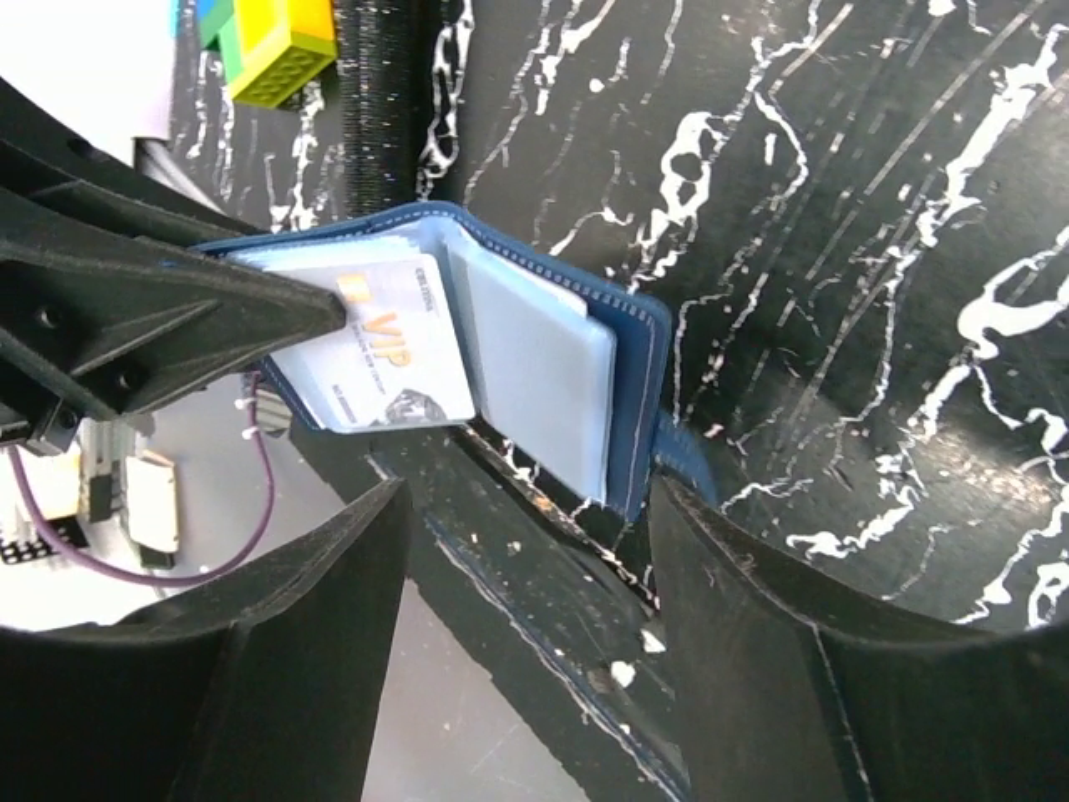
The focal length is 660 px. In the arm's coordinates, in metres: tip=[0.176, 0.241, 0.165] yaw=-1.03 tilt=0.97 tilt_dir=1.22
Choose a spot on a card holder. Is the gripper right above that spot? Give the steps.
Card holder: at (543, 358)
Going straight down, the gripper lands at: (678, 447)
Offset right in the image ~ -0.031 m
Offset up in the image ~ 0.027 m
Image right, in the arm's axes = (cos(yaw), sin(yaw)) = (cos(-1.03), sin(-1.03)) = (0.515, -0.857)
Image up, in the arm's axes = (-sin(yaw), cos(yaw)) = (0.857, 0.515)
Move = offset right * image right + offset up * image up = -0.031 * (0.515, -0.857) + 0.027 * (0.857, 0.515) = (0.007, 0.040) m
Goal = tip + move = (0.176, 0.241) + (0.007, 0.040) = (0.183, 0.281) m
Distance to move = sqrt(0.007**2 + 0.040**2) = 0.041 m
Lined up (within 0.02 m)? 0.041 >= 0.02, so no
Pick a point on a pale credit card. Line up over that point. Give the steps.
Pale credit card: at (381, 350)
Going straight down, the gripper lands at: (678, 447)
Offset right in the image ~ -0.093 m
Offset up in the image ~ 0.027 m
Image right, in the arm's axes = (cos(yaw), sin(yaw)) = (cos(-1.03), sin(-1.03)) = (0.515, -0.857)
Image up, in the arm's axes = (-sin(yaw), cos(yaw)) = (0.857, 0.515)
Move = offset right * image right + offset up * image up = -0.093 * (0.515, -0.857) + 0.027 * (0.857, 0.515) = (-0.025, 0.094) m
Goal = tip + move = (0.176, 0.241) + (-0.025, 0.094) = (0.151, 0.335) m
Distance to move = sqrt((-0.025)**2 + 0.094**2) = 0.097 m
Lined up to begin with (within 0.02 m)? 0.097 >= 0.02, so no
